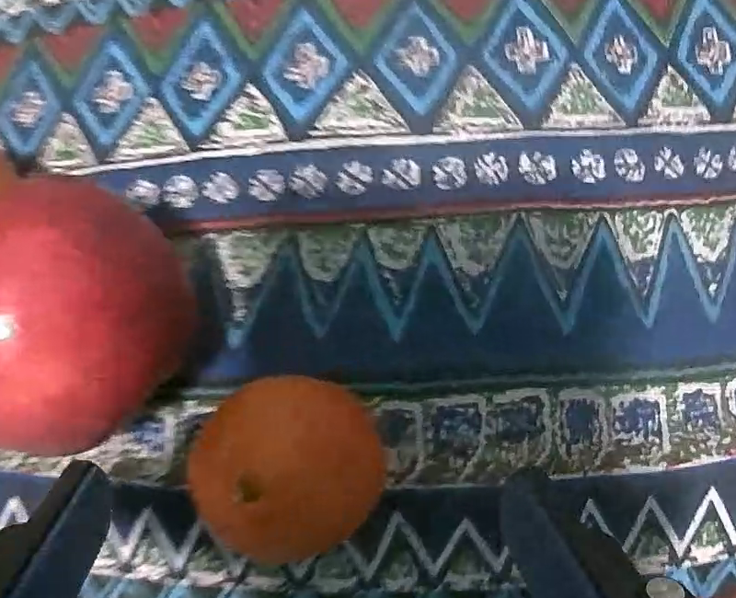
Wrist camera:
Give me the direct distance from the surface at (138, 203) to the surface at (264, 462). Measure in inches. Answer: 4.1
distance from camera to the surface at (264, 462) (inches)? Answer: 4.5
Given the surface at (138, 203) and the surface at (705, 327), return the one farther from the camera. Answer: surface at (138, 203)
